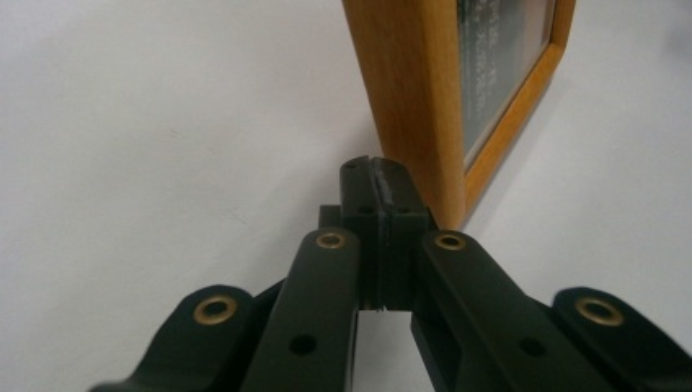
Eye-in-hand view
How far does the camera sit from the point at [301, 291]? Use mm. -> 61
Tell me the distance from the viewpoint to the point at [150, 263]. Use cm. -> 11.6
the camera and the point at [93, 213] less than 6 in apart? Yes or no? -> yes
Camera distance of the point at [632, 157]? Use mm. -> 156
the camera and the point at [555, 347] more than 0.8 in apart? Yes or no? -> yes
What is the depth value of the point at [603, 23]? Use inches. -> 7.8
